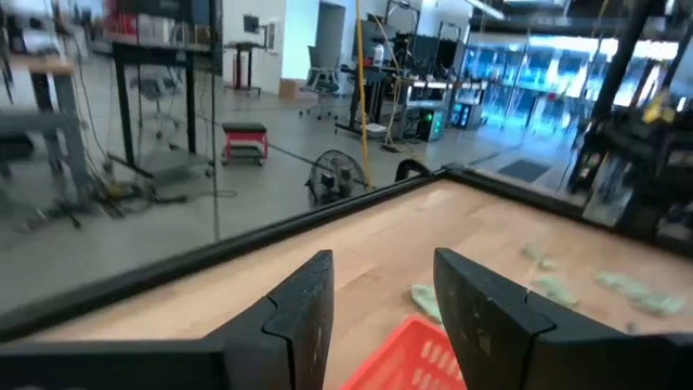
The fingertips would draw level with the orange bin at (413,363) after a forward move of 10.8 cm.
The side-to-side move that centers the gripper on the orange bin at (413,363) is 3.7 cm to the right.
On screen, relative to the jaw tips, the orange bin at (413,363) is lower.
